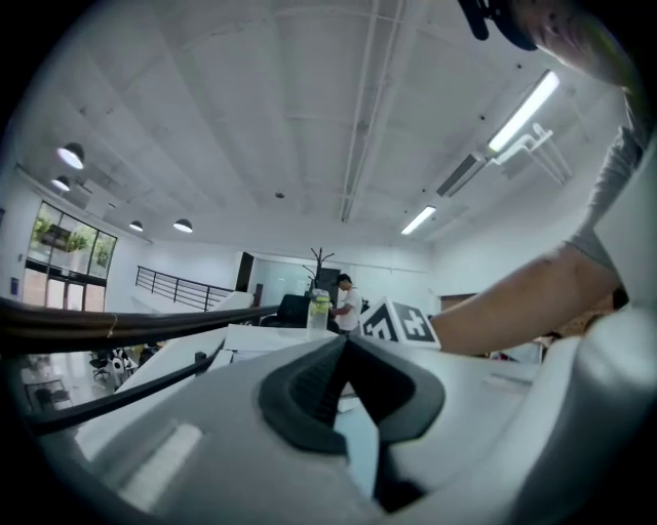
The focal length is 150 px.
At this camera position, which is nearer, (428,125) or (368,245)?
(428,125)

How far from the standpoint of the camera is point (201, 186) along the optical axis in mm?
3462

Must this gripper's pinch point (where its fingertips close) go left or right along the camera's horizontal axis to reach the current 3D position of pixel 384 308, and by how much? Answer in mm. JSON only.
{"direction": "right", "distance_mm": 48}

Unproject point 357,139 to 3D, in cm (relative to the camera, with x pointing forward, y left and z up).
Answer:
(221.3, -36.5, 199.5)

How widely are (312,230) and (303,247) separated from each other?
0.610m

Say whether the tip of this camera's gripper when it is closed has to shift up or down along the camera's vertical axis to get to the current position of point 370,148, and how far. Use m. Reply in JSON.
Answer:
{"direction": "up", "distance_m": 1.845}

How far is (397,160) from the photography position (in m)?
2.457

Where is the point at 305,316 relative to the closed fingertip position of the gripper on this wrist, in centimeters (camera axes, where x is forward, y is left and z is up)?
(92.3, 22.0, -34.8)

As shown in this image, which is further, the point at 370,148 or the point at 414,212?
the point at 414,212

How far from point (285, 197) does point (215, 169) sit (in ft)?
6.669

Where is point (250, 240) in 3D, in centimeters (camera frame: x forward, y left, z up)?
(451.0, 266.7, 58.1)

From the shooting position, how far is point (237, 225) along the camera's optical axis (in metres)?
4.543

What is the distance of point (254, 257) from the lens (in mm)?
5703

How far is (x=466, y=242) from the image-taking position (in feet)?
10.917

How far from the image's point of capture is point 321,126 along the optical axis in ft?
6.901

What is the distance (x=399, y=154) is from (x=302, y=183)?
2332mm

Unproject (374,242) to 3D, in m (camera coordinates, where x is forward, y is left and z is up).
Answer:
(4.684, -1.180, 0.505)

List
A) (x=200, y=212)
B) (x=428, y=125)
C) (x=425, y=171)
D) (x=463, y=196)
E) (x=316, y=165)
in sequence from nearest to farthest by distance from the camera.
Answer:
(x=428, y=125), (x=463, y=196), (x=425, y=171), (x=316, y=165), (x=200, y=212)

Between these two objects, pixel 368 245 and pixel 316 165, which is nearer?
pixel 316 165

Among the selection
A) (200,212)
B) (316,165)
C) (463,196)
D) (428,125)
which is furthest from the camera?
(200,212)

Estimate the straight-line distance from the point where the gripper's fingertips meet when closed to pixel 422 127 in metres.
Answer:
2.876

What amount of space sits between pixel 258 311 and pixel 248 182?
152.67 inches

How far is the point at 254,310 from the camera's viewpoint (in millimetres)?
1023

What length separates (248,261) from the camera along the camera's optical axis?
5.491m

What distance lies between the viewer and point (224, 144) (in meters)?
2.328

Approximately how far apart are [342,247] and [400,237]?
76.15 inches

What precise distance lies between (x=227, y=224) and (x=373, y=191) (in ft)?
15.267
